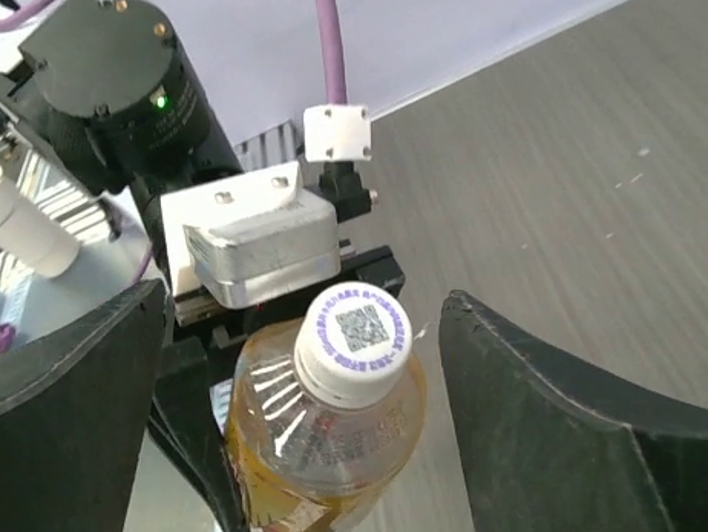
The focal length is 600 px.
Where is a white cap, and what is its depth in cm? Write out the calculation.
Position in the image: (354, 344)
Edge pixels: (328, 401), (379, 288)
Span in pixels = √((379 − 328)² + (401 − 288)²) = 124 px
Physical span ≈ 3.4 cm
Depth = focal length × physical span / span in pixels = 600 × 3.4 / 124 = 16.5 cm
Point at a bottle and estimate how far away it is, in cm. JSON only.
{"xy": [330, 394], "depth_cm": 16.4}
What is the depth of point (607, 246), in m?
0.518
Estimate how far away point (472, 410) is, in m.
0.118
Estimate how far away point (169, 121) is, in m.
0.232
